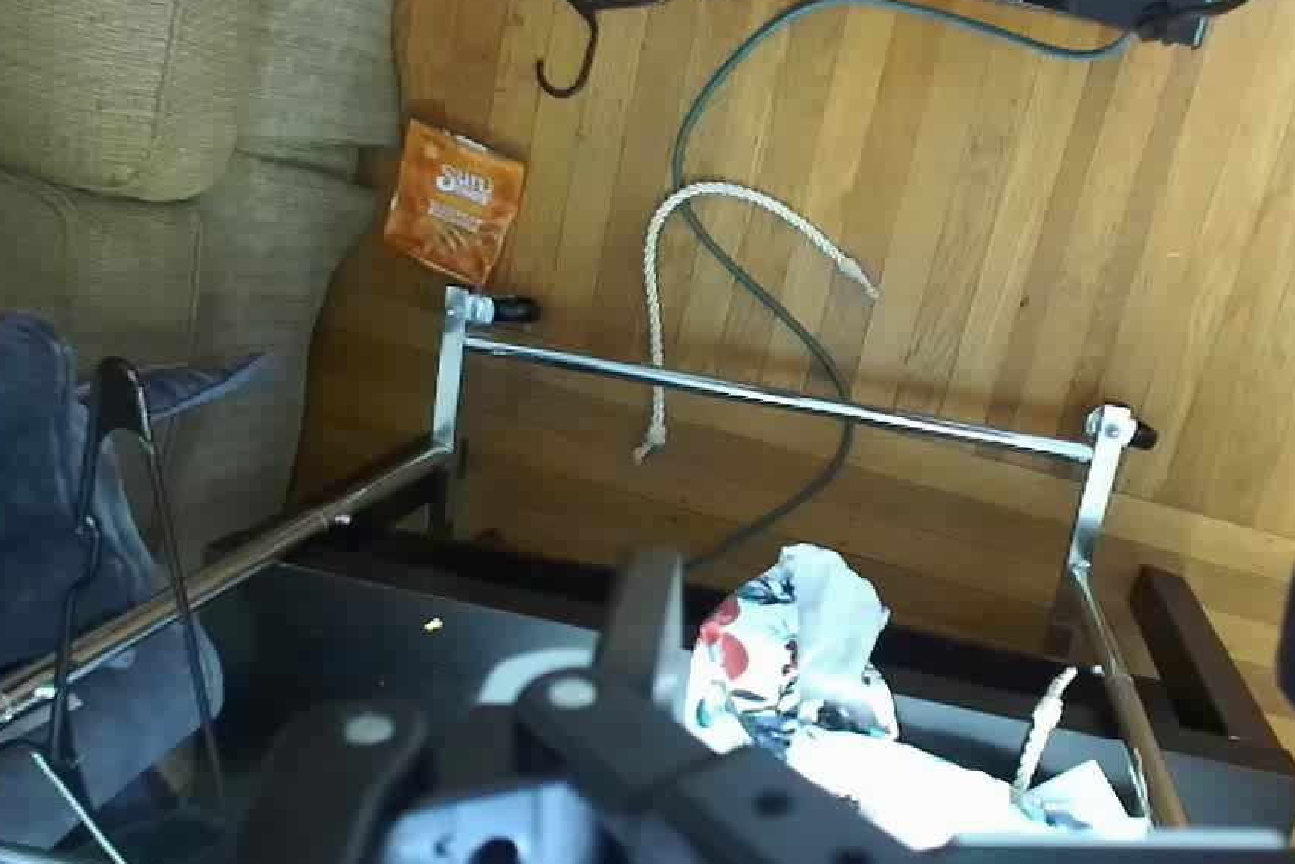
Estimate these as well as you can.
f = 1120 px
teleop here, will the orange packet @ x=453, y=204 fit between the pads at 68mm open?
no
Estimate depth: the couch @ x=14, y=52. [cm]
83.9cm
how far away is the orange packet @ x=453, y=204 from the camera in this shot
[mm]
1280mm
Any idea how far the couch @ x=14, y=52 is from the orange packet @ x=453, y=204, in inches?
19.1in
